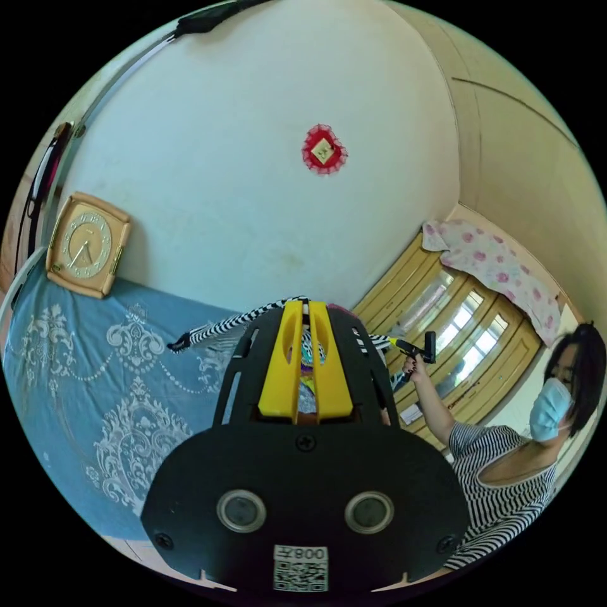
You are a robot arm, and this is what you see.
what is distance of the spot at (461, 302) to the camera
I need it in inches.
Estimated at 85.6in.
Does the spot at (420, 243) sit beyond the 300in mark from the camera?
No
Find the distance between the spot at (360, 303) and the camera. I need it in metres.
Close to 3.239m.
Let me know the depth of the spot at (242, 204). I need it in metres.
1.174m, roughly.
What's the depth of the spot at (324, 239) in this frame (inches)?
That's 73.2in.
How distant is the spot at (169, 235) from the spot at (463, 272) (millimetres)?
Straight line: 3789mm.
